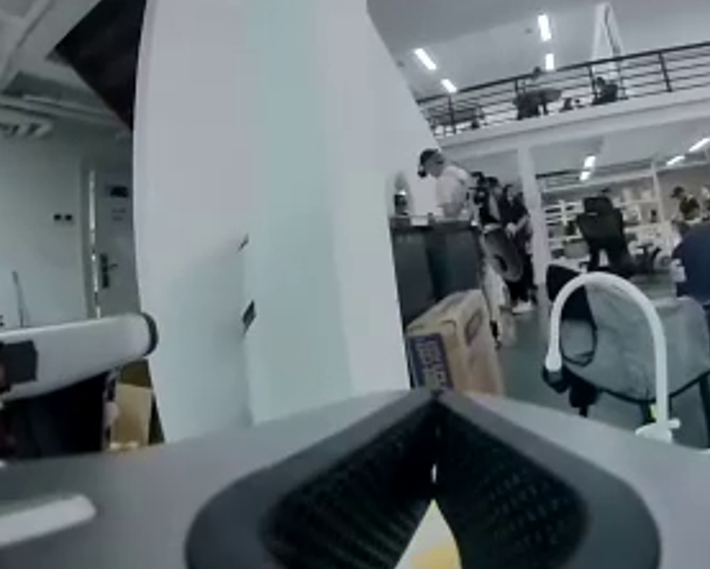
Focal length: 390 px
**please estimate depth for pixel column 462, row 108
Measure in m.**
5.87

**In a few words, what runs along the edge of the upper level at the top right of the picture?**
A dark railing

**Which is the more distant of the spot near column 431, row 562 and pixel column 311, row 149?**
pixel column 311, row 149

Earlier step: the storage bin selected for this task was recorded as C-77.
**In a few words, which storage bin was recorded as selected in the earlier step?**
Bin C-77

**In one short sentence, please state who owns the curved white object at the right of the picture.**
The photo does not show who owns it, so I cannot tell.

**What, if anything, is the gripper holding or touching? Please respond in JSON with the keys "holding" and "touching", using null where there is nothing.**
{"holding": null, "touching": null}

